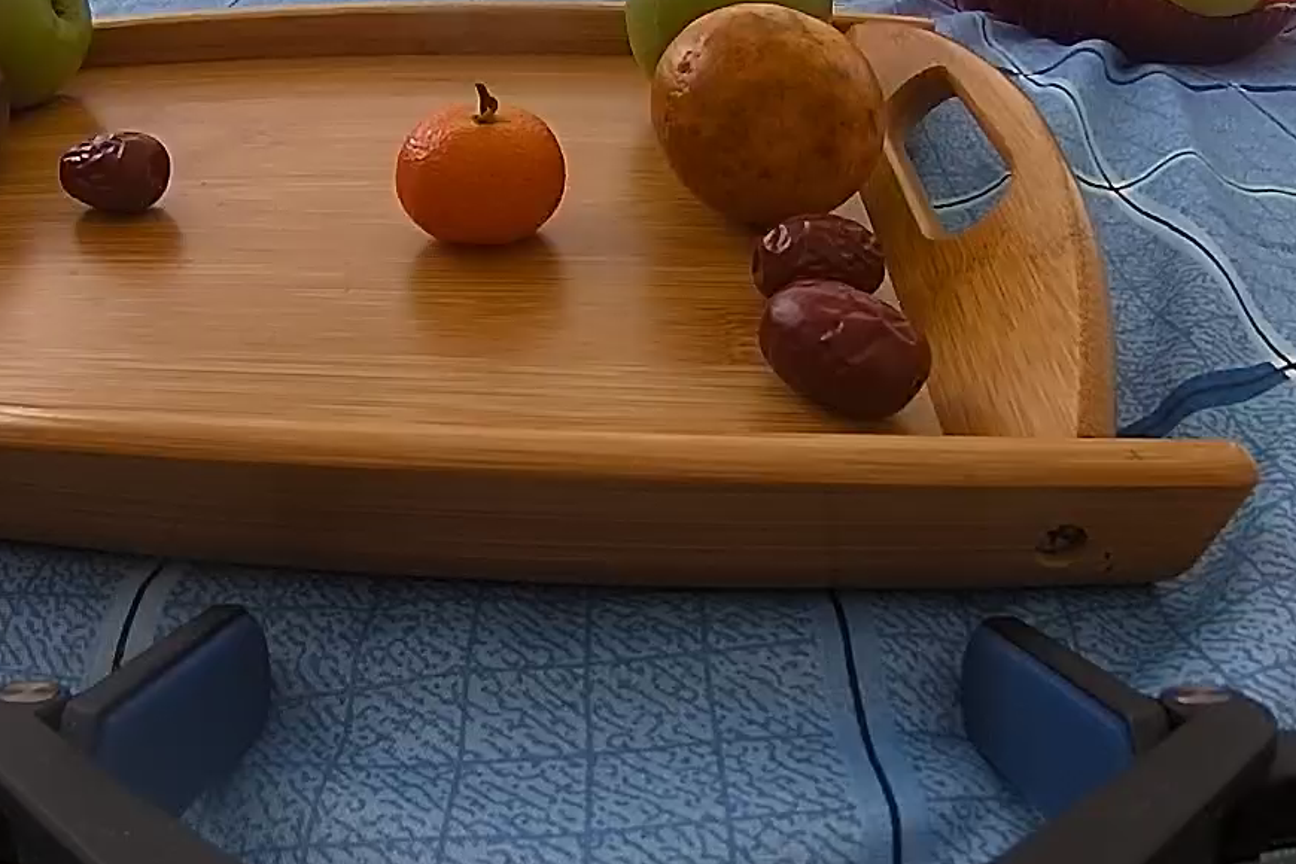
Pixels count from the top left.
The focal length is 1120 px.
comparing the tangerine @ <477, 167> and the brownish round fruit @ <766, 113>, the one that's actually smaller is the tangerine.
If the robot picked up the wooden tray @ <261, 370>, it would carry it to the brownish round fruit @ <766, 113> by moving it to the right in the frame.
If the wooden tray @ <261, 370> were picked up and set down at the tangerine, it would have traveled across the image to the right.
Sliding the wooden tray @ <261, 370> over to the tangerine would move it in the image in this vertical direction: up.
